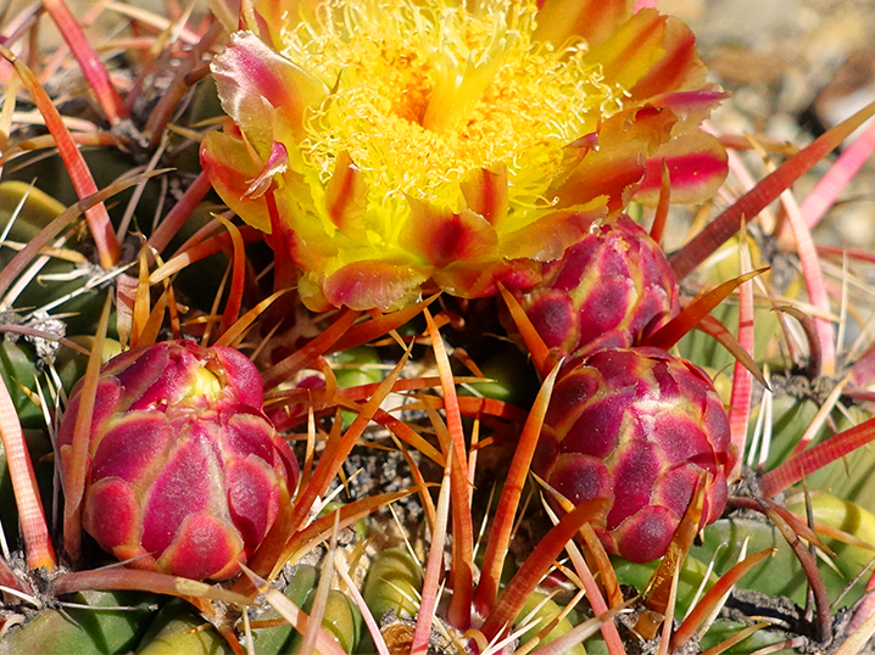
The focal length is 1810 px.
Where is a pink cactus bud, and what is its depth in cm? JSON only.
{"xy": [182, 460], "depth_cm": 17.3}
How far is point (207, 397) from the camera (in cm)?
17.5
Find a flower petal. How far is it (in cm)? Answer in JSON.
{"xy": [617, 157], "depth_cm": 18.9}
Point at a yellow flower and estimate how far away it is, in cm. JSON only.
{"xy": [440, 100], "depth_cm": 20.8}
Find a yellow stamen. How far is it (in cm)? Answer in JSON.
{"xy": [440, 93], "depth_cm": 20.9}
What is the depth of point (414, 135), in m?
0.21
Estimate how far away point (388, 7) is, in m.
0.21
